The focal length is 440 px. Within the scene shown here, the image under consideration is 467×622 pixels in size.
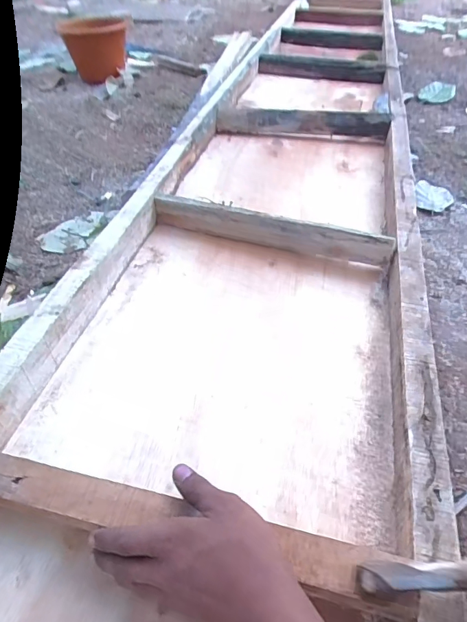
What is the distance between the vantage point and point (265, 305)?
65.8 centimetres

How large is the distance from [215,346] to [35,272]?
0.365 meters

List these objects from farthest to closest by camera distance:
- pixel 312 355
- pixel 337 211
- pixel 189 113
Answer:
pixel 189 113 → pixel 337 211 → pixel 312 355

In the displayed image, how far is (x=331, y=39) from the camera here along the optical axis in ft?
6.107

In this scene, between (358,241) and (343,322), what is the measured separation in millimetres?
145

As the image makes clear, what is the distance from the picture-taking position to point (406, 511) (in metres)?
0.401

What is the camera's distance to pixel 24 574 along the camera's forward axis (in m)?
0.393

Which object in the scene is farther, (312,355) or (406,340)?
(312,355)

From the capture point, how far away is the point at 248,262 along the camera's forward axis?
732mm

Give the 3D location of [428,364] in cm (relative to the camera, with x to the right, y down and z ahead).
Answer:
(22.5, 6.2, 50.2)

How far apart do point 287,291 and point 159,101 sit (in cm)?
97.6

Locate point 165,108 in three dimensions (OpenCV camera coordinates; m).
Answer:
(-0.206, -0.615, 1.323)

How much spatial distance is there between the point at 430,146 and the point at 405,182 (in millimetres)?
384

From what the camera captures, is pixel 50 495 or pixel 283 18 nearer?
pixel 50 495

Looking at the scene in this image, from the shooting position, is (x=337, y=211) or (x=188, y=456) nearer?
(x=188, y=456)

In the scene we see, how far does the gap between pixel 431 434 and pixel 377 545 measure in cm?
11.9

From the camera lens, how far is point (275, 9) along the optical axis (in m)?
2.421

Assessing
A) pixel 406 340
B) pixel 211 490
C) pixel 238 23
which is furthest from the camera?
pixel 238 23

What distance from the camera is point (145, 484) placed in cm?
45.6

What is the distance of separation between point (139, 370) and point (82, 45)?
4.398 ft

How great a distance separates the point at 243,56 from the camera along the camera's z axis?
1596 millimetres

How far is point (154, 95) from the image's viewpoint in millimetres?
1427

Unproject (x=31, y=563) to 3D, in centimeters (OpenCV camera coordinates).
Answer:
(-18.5, 23.1, 39.9)
